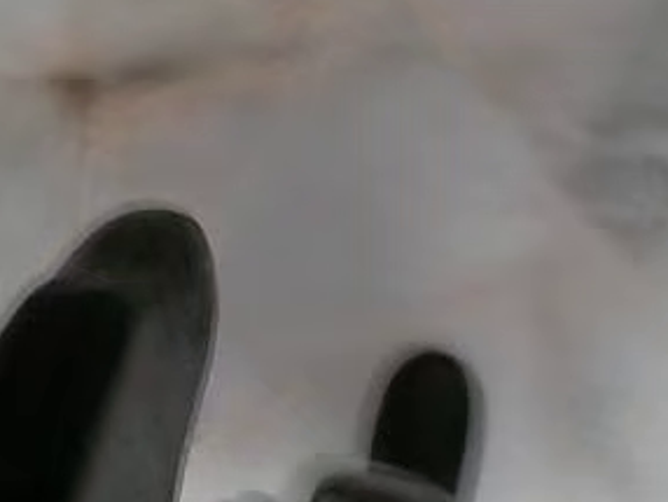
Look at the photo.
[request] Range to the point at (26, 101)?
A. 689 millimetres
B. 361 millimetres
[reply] A
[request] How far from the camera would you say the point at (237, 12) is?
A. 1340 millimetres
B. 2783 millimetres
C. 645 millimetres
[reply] C
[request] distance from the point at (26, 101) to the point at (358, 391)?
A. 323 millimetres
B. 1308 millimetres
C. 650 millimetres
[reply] A
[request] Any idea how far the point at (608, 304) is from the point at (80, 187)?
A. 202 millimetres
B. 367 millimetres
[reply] B
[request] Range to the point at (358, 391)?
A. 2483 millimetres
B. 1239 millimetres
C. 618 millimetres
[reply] C
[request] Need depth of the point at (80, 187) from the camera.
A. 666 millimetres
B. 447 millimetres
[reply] A
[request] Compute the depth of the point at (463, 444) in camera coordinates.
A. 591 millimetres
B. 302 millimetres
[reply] A
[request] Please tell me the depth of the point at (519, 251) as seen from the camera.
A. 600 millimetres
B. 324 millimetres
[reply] A
